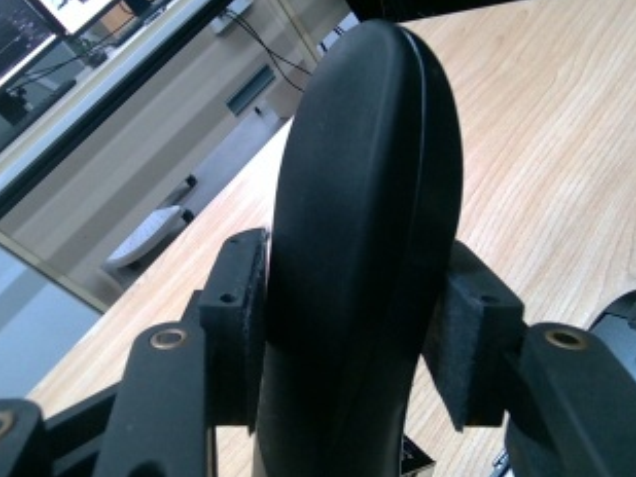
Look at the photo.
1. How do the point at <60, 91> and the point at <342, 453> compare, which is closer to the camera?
The point at <342, 453>.
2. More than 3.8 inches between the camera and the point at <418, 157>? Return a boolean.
False
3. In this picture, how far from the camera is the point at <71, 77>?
66.0 inches.
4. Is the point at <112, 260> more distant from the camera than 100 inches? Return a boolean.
False
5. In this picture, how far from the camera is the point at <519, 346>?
2.9 inches.
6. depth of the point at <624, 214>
10.4 inches.
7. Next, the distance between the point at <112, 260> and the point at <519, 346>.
78.8 inches.
